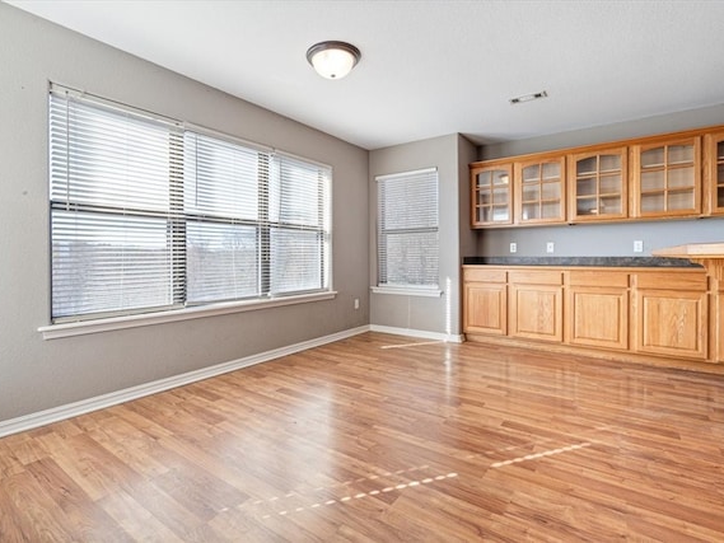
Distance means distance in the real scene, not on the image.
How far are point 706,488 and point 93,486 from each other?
8.88 feet

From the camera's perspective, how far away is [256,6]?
85.3 inches

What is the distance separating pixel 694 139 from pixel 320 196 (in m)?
3.76

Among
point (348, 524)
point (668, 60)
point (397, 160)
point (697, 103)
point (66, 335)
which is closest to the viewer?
point (348, 524)

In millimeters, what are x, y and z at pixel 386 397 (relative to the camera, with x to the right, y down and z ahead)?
(172, 924, 2699)

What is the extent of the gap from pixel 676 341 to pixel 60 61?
5.33 metres

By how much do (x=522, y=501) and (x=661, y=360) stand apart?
2.97m

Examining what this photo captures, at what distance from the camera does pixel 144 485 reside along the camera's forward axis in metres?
1.62

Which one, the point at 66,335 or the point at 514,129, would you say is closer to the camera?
the point at 66,335

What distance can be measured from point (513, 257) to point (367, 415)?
126 inches

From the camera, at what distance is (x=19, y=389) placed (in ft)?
6.92

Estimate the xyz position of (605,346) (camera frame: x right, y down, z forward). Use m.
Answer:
(2.43, 0.76, 3.79)

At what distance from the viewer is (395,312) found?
5.00 metres

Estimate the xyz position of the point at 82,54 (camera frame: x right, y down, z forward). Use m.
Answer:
(-1.87, -1.45, 2.37)

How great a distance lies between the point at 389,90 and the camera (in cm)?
330

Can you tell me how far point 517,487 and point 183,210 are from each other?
9.50 feet

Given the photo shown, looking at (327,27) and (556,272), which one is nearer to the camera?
(327,27)

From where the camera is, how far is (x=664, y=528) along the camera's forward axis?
1.42m

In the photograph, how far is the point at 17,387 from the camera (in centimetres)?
210

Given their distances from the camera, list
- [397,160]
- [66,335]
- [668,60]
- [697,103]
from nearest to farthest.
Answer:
[66,335]
[668,60]
[697,103]
[397,160]

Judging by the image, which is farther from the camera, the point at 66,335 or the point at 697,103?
the point at 697,103

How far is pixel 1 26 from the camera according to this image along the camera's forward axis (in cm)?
204

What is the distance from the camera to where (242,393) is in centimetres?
276
